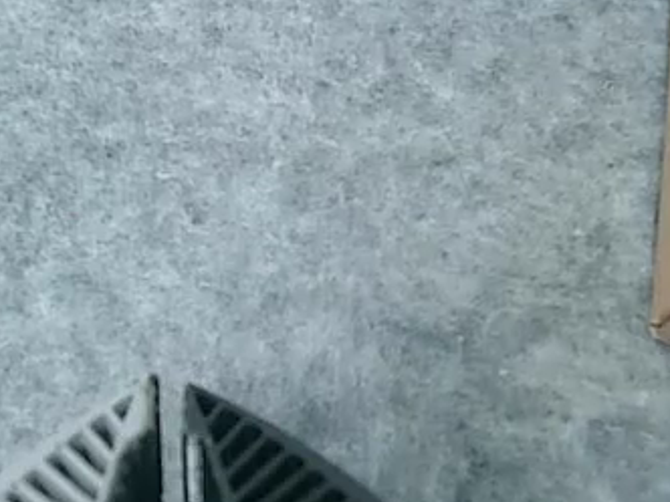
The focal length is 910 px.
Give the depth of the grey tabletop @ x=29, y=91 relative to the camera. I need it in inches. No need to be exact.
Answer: 9 in
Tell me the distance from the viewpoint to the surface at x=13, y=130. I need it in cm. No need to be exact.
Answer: 21 cm
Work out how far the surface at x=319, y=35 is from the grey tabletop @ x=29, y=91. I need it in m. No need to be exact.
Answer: 0.08 m
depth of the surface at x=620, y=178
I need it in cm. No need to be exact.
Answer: 24 cm
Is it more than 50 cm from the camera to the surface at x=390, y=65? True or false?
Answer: false
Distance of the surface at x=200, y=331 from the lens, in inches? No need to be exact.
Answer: 8 in
